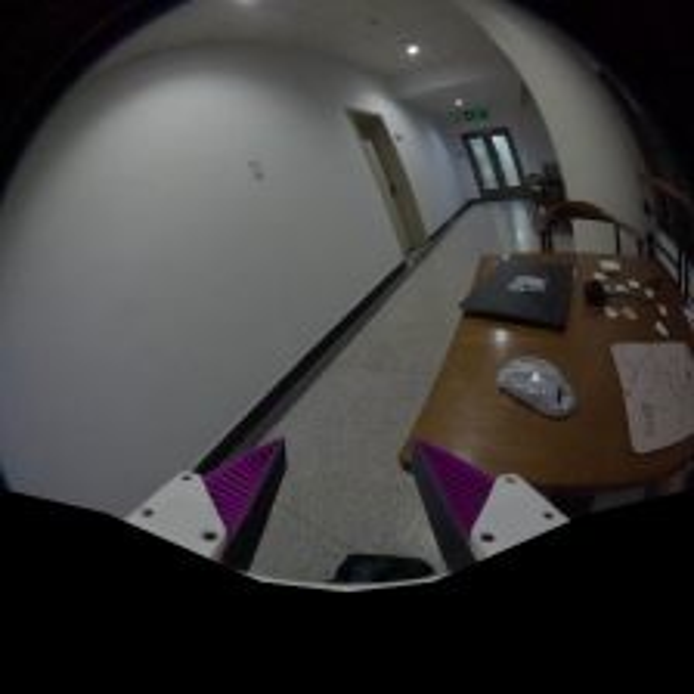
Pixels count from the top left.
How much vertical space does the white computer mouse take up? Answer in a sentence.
The white computer mouse rises 29 mm from the table.
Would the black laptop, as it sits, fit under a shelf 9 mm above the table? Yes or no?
no
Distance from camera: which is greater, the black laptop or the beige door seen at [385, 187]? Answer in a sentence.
Of the black laptop and the beige door seen at [385, 187], the one with the larger depth is the beige door.
